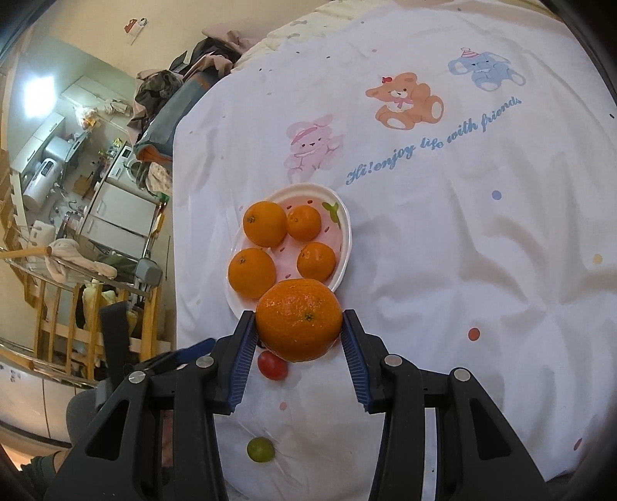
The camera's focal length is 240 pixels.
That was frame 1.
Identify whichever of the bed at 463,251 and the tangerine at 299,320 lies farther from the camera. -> the bed
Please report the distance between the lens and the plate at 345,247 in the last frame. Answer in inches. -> 9.5 inches
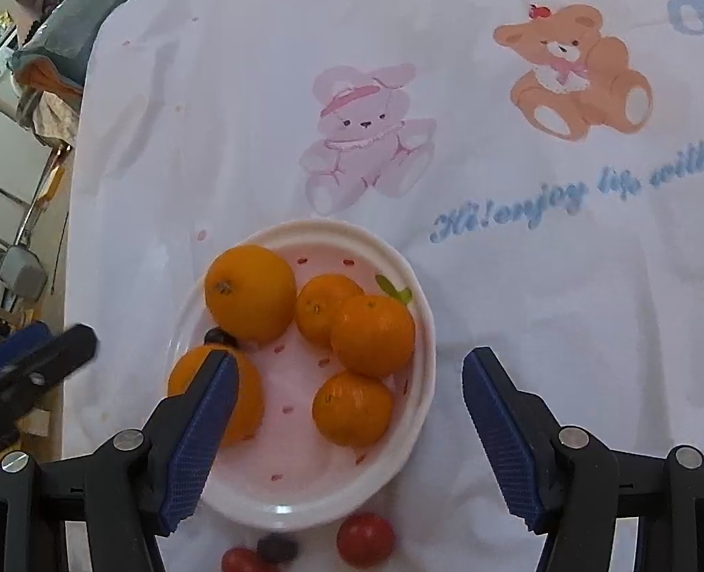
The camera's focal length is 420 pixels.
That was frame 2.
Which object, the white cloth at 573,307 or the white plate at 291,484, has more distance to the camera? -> the white plate
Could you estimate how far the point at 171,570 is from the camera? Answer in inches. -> 9.2 inches
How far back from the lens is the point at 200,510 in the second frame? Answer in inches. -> 9.7 inches
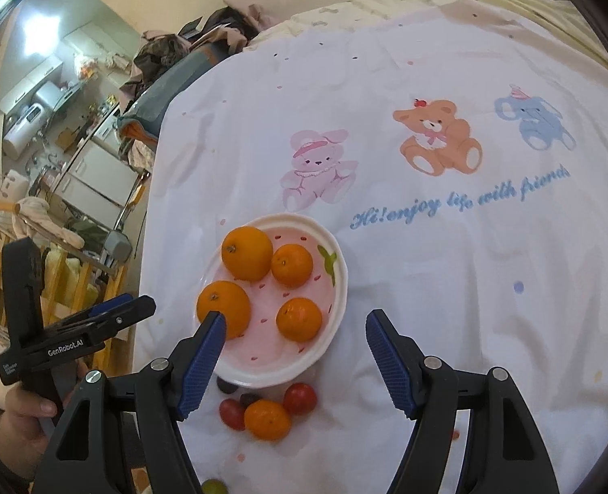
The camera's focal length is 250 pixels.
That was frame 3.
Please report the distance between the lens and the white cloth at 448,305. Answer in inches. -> 7.1 inches
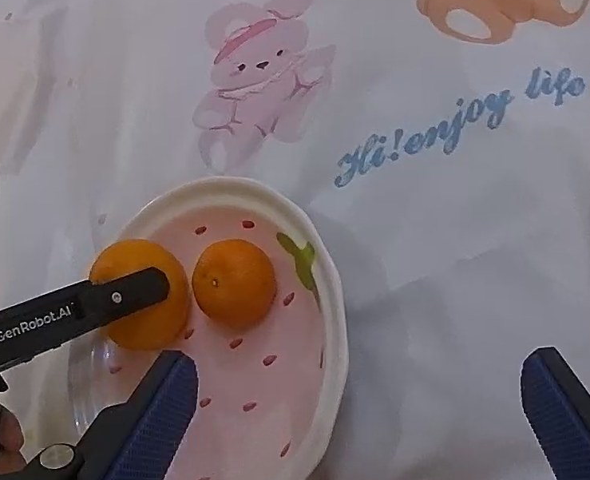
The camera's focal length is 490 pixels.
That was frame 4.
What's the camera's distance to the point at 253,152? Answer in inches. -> 11.6 inches
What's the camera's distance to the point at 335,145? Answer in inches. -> 10.3 inches
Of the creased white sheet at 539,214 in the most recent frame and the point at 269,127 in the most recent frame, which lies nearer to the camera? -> the creased white sheet at 539,214 in the most recent frame
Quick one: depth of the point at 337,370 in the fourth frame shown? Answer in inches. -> 7.8 inches
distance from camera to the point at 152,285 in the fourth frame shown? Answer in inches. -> 9.6 inches
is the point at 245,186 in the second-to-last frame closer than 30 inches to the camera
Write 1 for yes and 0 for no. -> 1
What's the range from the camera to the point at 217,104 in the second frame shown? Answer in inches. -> 15.5 inches
